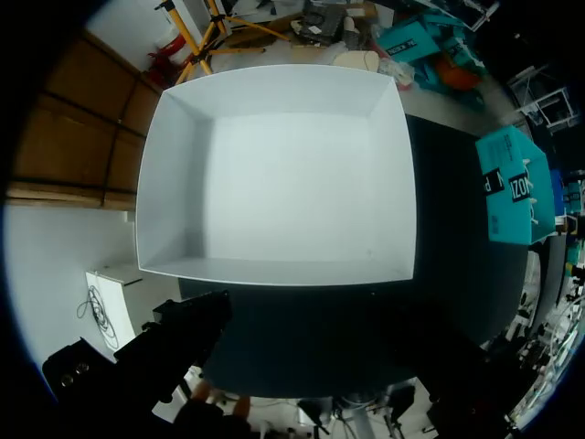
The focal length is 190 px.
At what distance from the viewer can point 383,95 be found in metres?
0.248

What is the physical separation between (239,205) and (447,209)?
0.446 metres

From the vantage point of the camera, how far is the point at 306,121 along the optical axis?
342 mm

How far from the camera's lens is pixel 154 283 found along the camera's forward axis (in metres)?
0.799

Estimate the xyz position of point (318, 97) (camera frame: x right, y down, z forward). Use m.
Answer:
(0.036, -0.227, 0.287)

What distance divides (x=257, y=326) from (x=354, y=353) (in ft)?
0.719

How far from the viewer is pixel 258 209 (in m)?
0.345

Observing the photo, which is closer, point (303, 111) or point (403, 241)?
point (403, 241)

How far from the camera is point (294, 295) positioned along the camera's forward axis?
344mm

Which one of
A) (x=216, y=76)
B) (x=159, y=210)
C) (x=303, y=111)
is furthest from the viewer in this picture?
(x=303, y=111)

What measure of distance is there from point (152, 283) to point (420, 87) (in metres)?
2.277

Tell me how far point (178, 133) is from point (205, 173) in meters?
0.101

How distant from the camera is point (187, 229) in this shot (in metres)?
0.345

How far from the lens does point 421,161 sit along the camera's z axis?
343 mm

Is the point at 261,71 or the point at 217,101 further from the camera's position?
the point at 217,101

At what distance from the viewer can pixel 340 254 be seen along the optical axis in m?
0.345

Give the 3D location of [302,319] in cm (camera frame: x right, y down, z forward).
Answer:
(0.8, 18.3, 34.5)

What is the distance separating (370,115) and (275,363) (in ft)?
1.834

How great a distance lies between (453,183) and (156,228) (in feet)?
2.017

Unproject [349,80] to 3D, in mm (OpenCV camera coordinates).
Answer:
(79, -223, 230)

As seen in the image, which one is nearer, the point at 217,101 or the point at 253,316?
the point at 217,101

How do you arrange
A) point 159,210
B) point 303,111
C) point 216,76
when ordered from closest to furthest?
point 216,76, point 159,210, point 303,111

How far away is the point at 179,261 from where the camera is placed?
295mm
